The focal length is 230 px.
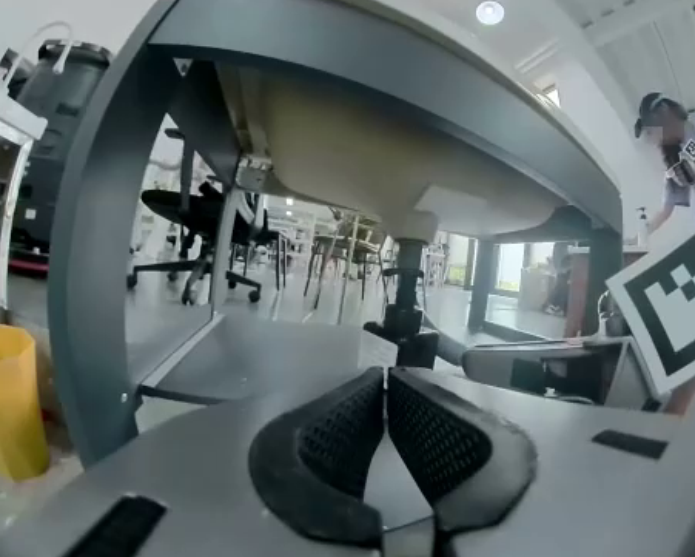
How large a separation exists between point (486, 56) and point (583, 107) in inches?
185.05

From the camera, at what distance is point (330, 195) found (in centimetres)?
31.1

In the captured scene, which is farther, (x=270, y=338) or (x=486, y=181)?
(x=270, y=338)

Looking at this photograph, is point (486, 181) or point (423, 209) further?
point (423, 209)

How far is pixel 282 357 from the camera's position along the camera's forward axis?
324 millimetres

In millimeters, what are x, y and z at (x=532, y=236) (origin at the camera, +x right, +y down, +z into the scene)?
(412, -87, 418)

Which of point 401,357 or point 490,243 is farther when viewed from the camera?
point 490,243

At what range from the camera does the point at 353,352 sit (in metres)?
0.389

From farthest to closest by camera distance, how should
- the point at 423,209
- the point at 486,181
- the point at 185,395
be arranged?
the point at 423,209
the point at 486,181
the point at 185,395

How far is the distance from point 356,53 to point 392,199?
0.605 feet

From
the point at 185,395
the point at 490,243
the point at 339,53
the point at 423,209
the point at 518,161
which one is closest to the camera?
the point at 339,53

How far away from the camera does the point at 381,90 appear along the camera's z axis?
122 mm

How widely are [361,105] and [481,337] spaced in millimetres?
562

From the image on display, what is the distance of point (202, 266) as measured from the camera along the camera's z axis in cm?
108.7

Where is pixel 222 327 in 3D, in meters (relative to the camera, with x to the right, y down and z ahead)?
(-0.214, 0.086, 0.386)

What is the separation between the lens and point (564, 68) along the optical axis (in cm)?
206.3

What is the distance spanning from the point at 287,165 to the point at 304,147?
0.158 feet

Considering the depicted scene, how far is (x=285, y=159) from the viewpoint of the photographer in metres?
0.253

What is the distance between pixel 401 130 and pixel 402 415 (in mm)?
210

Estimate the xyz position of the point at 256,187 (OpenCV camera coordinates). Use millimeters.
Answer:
(-189, -181, 446)

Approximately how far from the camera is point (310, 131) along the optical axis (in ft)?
0.661

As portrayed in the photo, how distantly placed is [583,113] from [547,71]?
1527mm

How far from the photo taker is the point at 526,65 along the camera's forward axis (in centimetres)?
267.0
